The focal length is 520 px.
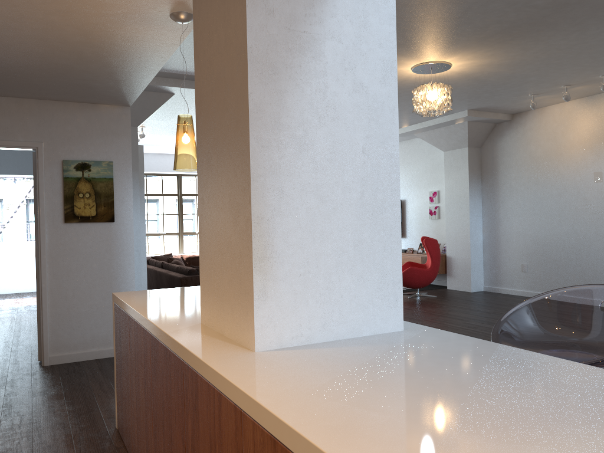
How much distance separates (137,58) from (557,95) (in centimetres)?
604

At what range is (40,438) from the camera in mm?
3194

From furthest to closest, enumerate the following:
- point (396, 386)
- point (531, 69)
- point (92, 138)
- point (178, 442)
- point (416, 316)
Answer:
point (416, 316)
point (531, 69)
point (92, 138)
point (178, 442)
point (396, 386)

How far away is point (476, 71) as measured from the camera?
239 inches

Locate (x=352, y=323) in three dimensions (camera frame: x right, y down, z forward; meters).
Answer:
(0.18, 0.34, 1.86)

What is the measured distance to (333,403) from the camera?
1184 millimetres

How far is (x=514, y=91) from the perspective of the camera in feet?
23.2

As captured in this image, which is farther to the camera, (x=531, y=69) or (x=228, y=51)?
(x=531, y=69)

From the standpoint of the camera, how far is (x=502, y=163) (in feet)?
29.1

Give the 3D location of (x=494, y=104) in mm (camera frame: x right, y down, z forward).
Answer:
(2879, -1830, 7819)

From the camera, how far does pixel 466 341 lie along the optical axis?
1761mm

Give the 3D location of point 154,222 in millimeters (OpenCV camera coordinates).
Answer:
(-3502, -91, 12398)

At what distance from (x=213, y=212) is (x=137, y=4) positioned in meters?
1.55

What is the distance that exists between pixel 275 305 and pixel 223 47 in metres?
0.94

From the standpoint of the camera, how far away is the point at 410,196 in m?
11.0

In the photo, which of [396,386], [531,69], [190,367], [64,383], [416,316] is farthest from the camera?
[416,316]

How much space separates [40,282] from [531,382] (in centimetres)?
470

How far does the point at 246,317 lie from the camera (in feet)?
5.73

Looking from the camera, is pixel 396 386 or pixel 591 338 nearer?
pixel 396 386

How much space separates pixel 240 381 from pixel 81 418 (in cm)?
267

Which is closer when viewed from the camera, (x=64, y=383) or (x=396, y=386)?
(x=396, y=386)

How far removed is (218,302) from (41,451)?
6.05 feet

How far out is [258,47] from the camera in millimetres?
1697
